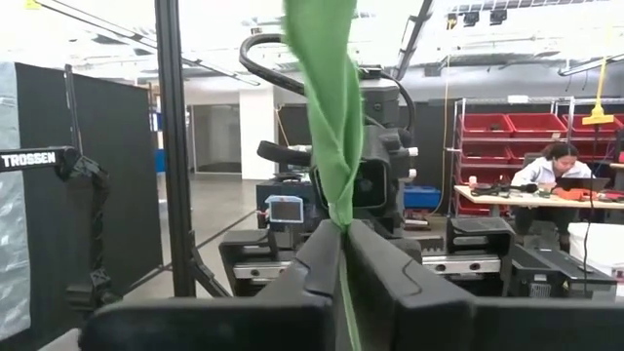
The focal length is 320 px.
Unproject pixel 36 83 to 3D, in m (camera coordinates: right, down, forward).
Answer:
(-1.672, -0.565, 1.873)

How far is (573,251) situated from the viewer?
86.64 inches

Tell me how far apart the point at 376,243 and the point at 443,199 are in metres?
4.432

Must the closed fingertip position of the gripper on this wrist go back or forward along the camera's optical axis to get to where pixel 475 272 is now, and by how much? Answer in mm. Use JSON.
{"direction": "forward", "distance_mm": 84}

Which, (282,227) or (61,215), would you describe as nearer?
(61,215)

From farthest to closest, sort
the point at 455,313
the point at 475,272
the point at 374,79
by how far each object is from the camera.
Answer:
the point at 374,79
the point at 475,272
the point at 455,313

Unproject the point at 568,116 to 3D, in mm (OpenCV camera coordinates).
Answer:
(3068, -727, 3729)

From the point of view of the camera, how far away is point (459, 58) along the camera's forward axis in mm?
4406

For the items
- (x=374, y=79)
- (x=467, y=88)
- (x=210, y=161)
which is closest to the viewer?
(x=374, y=79)

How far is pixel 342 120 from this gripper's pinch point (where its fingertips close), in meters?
0.038

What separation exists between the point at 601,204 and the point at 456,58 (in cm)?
270.6

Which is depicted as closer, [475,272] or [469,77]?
[475,272]

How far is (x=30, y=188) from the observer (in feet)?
5.984

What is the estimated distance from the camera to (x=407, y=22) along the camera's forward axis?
10.018 ft

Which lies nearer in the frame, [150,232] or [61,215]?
[61,215]

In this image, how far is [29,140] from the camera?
1817 millimetres

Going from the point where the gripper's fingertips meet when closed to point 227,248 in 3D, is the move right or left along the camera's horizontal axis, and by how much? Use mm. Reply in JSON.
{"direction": "left", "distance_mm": 69}

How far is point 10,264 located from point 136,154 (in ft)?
3.888

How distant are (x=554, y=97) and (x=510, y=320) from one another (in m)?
4.923

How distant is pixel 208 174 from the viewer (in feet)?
17.577

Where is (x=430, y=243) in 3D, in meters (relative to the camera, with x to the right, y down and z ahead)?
(0.075, 0.043, 0.201)

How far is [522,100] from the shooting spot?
3.861m

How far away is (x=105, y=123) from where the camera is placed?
7.745 ft

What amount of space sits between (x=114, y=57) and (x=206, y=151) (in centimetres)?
191.1

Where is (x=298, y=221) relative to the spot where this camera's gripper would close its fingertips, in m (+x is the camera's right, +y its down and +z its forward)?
(-0.135, 0.361, 2.555)

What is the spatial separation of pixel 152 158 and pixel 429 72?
12.542 ft

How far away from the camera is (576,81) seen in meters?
4.110
